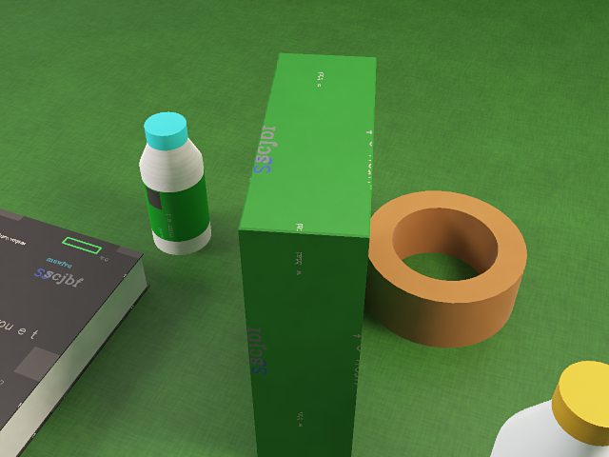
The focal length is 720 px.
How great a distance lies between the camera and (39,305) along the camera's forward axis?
19.55 inches

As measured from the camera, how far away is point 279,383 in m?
0.393

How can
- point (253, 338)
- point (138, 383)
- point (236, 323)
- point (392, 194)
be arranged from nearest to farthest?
point (253, 338) → point (138, 383) → point (236, 323) → point (392, 194)

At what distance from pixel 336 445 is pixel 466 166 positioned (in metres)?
0.327

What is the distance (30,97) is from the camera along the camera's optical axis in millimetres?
750

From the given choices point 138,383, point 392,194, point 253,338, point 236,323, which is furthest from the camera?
point 392,194

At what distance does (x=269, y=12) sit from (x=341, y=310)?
2.046 ft

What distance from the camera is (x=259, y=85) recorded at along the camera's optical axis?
2.519 feet

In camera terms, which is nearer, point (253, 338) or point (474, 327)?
point (253, 338)

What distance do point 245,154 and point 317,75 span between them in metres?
0.277

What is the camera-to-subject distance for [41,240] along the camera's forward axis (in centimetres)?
54.4

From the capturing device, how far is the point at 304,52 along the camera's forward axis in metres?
0.818

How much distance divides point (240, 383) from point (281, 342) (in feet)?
0.445

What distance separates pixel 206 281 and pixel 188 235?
0.039 metres

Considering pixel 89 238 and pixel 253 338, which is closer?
pixel 253 338

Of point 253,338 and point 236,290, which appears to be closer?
point 253,338

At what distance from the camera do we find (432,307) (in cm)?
48.7

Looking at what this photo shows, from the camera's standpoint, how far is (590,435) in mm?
271

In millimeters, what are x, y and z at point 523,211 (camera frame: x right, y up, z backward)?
(188, 14, -620)

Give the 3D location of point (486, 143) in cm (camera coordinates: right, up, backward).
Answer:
(17.4, 8.1, -69.2)

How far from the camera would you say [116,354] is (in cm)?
50.9

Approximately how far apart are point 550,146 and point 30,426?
510 millimetres

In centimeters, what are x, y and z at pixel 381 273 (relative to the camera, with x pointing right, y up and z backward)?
(5.3, -3.1, -50.1)
